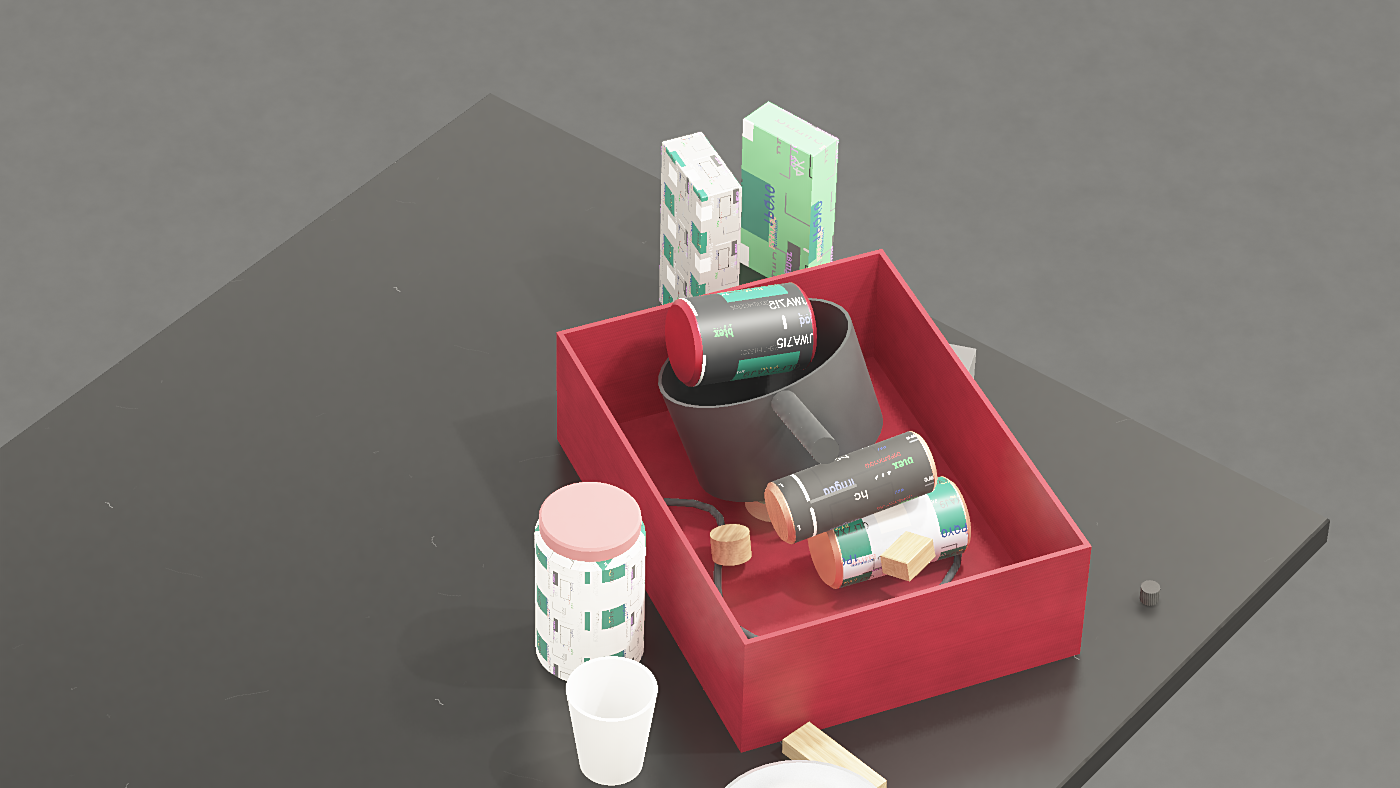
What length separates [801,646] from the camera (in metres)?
3.356

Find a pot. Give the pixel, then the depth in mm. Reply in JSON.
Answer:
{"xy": [778, 421], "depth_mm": 3520}

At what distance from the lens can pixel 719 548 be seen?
11.607ft

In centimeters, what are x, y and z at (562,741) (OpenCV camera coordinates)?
(-10.9, 27.6, 341.3)

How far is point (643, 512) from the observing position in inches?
137.63

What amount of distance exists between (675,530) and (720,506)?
0.646ft

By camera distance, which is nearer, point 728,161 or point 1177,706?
point 1177,706

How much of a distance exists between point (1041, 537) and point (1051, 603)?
3.05 inches

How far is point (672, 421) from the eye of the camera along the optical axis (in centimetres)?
369.8

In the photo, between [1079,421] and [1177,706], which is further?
[1177,706]

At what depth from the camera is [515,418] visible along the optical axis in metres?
3.701

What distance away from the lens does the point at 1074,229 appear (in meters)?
5.357

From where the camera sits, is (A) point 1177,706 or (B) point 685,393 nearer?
(B) point 685,393

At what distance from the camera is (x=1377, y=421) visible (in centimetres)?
509.7

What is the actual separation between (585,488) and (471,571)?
189mm

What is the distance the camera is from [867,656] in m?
3.395

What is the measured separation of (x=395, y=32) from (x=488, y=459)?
2.058 metres

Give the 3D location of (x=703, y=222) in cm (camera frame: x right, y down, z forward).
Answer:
(0.3, -14.6, 366.6)
